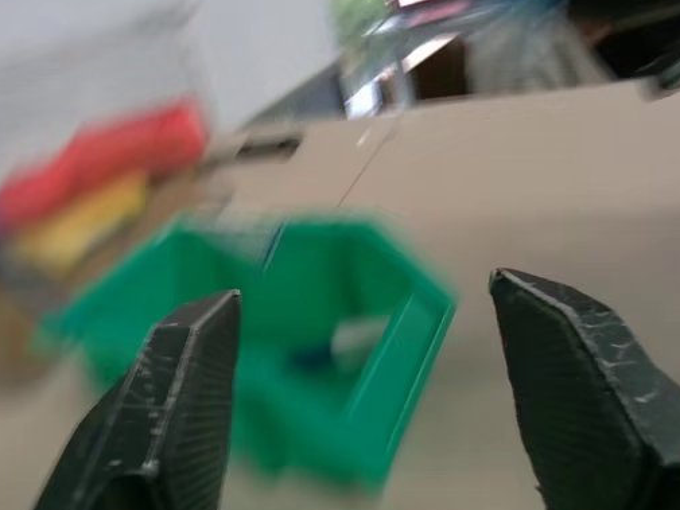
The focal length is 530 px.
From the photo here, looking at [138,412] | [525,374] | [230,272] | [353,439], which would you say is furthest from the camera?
[230,272]

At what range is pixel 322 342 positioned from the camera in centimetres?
29.7

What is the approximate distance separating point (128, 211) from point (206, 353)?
0.392 metres

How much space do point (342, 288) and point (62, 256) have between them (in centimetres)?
22.4

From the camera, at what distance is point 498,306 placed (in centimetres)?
10.1

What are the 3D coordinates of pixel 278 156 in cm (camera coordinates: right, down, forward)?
(-7.6, -12.0, 65.2)

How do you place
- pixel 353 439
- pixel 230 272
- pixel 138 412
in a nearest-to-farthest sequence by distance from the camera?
1. pixel 138 412
2. pixel 353 439
3. pixel 230 272

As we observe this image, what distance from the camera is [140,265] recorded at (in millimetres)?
312

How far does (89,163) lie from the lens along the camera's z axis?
0.409 metres

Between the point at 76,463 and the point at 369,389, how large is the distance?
170 mm

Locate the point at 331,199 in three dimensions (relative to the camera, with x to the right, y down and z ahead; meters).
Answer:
(-0.008, -0.052, 0.503)

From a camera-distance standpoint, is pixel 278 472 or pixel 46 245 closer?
pixel 278 472

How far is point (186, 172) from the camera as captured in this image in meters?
0.498

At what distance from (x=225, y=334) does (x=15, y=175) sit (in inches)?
13.76

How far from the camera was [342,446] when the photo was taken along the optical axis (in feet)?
0.640

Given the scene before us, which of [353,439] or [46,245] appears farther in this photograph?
[46,245]

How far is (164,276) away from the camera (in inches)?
12.58

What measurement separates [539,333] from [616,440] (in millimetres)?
23

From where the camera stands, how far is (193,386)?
69mm

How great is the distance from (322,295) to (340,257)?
2.8 centimetres

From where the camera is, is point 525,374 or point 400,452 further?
point 400,452

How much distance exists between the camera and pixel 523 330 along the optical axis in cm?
8.8

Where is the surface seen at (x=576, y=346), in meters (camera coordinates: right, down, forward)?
(0.031, 0.012, 0.071)
